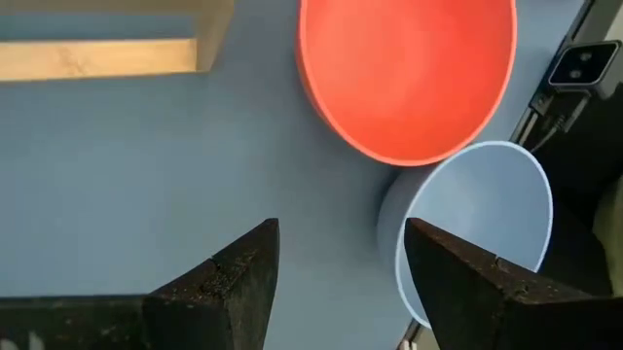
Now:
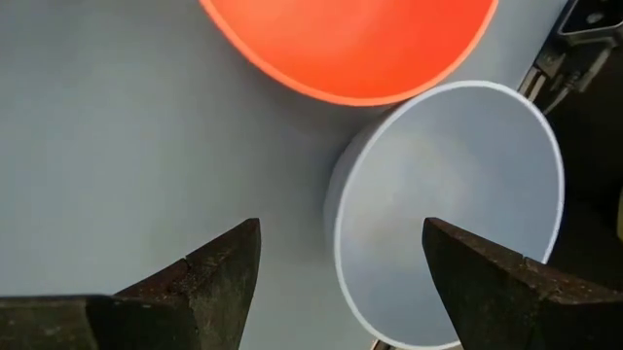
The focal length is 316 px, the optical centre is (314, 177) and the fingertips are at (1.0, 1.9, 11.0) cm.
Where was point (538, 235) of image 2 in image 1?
[533, 243]
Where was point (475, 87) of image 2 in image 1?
[492, 145]
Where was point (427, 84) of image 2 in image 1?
[454, 149]
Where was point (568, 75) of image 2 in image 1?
[556, 117]
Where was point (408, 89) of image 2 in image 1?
[442, 154]
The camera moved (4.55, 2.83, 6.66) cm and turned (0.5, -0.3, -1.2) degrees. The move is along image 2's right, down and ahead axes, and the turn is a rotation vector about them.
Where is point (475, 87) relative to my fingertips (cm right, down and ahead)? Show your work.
Same point in image 1: (492, 145)
Lens distortion: small
Without the rotation = (492, 145) rotated by (-0.5, 0.3, 1.2) degrees = (495, 151)
Disparity in y = 151 - 87 = 64 px
Pixels from centre = 151 - 177 = -26 px
Depth = (focal length * move down - pixels from centre * move ahead) / disparity = (316 * 2.83 - (-26) * 6.66) / 64 = (894.28 - (-173.16)) / 64 = 1067.44 / 64 = 16.7 cm
Right of the camera = (x - centre x) * depth / focal length = (475 - 314) * 16.7 / 316 = 8.5 cm
Down from the camera = (y - centre y) * depth / focal length = (87 - 177) * 16.7 / 316 = -4.8 cm
Offset = (right, down, depth) - fingertips = (8.5, -4.8, 16.7) - (1.0, 1.9, 11.0) = (7.5, -6.7, 5.7) cm
Would closing now pinch that exact spot? no
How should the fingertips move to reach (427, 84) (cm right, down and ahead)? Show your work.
Same point in image 1: (454, 149)
Lens distortion: small
Without the rotation = (454, 149) rotated by (-0.5, 0.3, 1.2) degrees = (456, 155)
Disparity in y = 155 - 84 = 71 px
Pixels from centre = 155 - 177 = -22 px
Depth = (focal length * move down - pixels from centre * move ahead) / disparity = (316 * 2.83 - (-22) * 6.66) / 71 = (894.28 - (-146.52)) / 71 = 1040.8 / 71 = 14.7 cm
Right of the camera = (x - centre x) * depth / focal length = (427 - 314) * 14.7 / 316 = 5.3 cm
Down from the camera = (y - centre y) * depth / focal length = (84 - 177) * 14.7 / 316 = -4.3 cm
Offset = (right, down, depth) - fingertips = (5.3, -4.3, 14.7) - (1.0, 1.9, 11.0) = (4.3, -6.2, 3.7) cm
Would closing now pinch that exact spot? no
